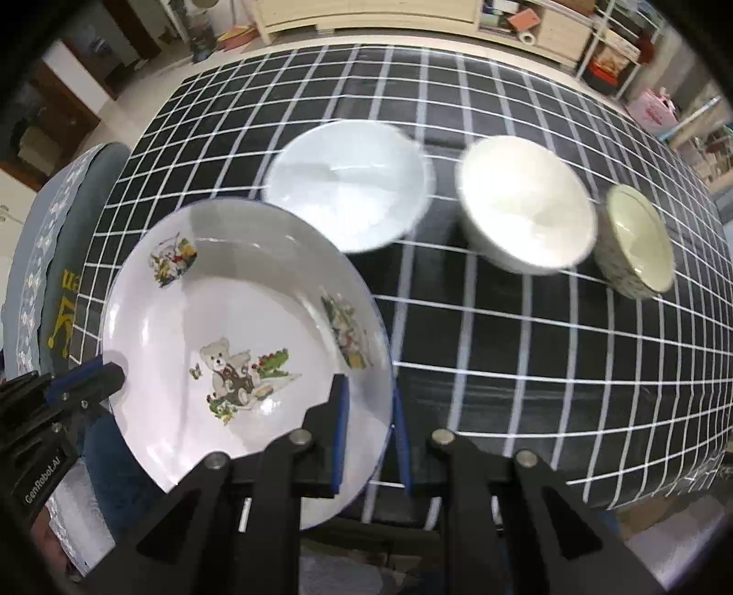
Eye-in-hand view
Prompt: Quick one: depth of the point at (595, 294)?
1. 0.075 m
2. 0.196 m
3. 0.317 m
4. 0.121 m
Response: 2.

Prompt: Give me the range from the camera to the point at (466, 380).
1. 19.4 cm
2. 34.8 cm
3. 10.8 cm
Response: 1.

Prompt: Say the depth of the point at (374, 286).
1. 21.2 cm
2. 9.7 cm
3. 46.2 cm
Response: 1.

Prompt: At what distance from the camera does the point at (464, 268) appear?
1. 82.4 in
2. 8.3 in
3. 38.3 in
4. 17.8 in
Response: 2.

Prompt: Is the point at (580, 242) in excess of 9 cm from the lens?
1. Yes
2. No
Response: 1.

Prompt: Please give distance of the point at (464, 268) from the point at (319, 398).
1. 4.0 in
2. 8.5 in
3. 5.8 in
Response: 3.

